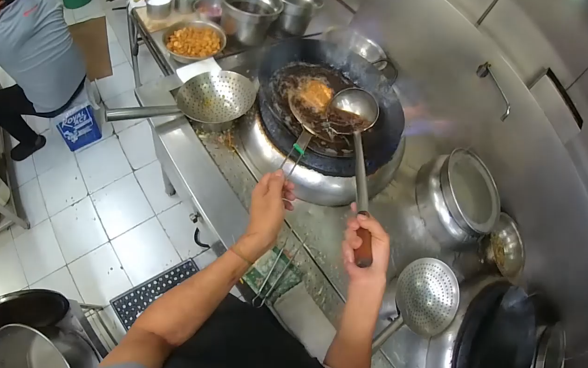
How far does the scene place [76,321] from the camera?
71.9 cm

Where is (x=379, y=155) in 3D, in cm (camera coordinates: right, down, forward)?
(24.1, -7.9, 78.2)

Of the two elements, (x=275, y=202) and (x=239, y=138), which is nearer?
(x=275, y=202)

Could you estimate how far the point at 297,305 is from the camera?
0.62 meters

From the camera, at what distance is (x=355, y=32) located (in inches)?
43.30

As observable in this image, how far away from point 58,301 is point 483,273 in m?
1.50

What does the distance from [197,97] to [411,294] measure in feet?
2.87

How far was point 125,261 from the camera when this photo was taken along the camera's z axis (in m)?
1.21

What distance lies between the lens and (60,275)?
103.0 centimetres

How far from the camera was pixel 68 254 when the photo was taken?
1097 mm

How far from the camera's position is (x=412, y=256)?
864 millimetres

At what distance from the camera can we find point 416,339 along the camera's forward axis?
74.1 cm

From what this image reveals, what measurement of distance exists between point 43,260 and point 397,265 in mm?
1576

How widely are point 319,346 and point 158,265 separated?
3.282 feet

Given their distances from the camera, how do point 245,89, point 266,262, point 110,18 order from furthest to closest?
point 110,18 > point 245,89 > point 266,262

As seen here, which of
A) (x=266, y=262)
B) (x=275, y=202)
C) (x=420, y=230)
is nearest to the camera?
(x=275, y=202)

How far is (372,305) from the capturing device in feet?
1.41

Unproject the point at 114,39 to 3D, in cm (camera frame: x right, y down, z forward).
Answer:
(-135.2, -109.1, 166.6)

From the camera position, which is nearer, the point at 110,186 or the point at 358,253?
the point at 358,253

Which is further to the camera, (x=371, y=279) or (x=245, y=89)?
(x=245, y=89)

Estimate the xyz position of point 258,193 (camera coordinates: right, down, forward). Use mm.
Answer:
(-58, 15, 467)

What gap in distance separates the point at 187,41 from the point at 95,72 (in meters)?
1.22

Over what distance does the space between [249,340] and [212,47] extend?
1185 millimetres
